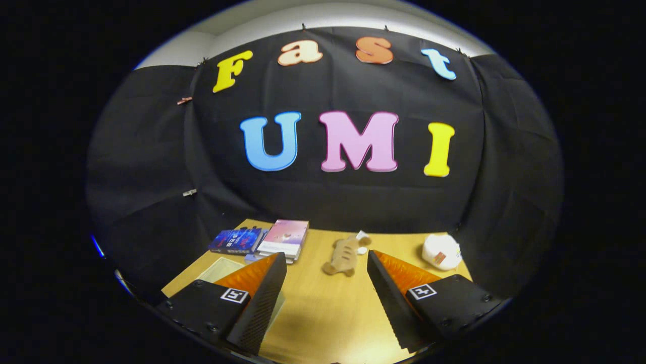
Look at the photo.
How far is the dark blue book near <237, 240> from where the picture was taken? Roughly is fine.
62 centimetres.
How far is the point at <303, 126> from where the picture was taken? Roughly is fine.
71 centimetres.
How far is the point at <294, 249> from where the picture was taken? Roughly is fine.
54 centimetres.
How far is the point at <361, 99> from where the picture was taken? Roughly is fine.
63 centimetres.
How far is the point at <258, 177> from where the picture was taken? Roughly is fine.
84 centimetres.
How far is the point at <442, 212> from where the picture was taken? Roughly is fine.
77 centimetres.
